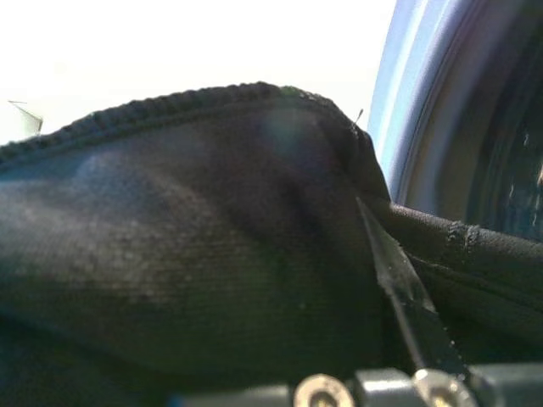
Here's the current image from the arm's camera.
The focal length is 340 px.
> I need to know: is pixel column 434, row 241 nearer the camera than pixel column 366, row 392 is?
no
> Work out how far pixel column 212, row 281 is from pixel column 434, row 241. Measure in cm.
5.2
> the depth at pixel column 222, row 292? Measure in cm.
6.5
> Would you say pixel column 168, row 101 lies more than 10cm from where the camera is?
no
> What's the distance from my viewpoint to pixel column 212, row 281? Measure in cm.
6.4
